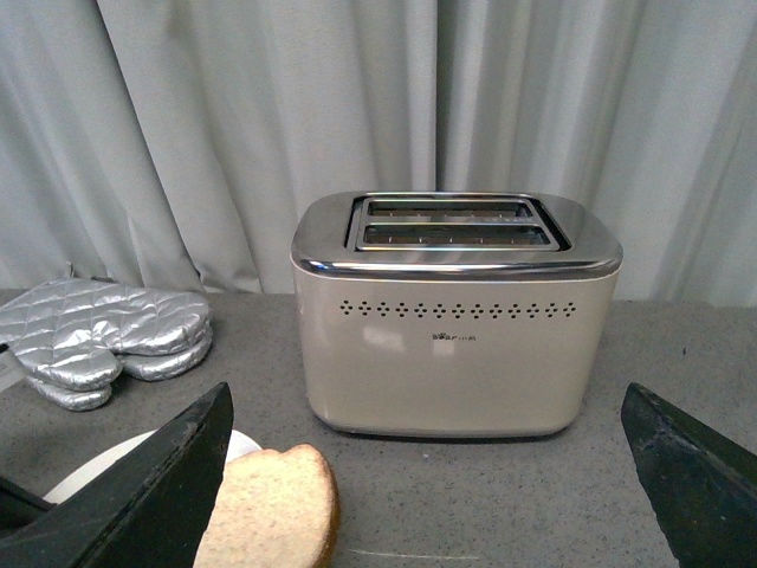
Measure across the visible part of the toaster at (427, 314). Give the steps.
True size ≈ 22.5 cm
Edges: (298, 314), (605, 314)
Size in the image = 605 - 298 = 307 px
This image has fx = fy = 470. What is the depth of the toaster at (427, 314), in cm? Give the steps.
Depth = focal length * true size / size in the image = 470 * 22.5 / 307 = 34.4 cm
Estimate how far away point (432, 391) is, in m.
0.37
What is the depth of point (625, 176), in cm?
56.8
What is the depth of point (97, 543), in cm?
6.0
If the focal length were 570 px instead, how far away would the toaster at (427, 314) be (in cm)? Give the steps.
Depth = focal length * true size / size in the image = 570 * 22.5 / 307 = 41.8 cm
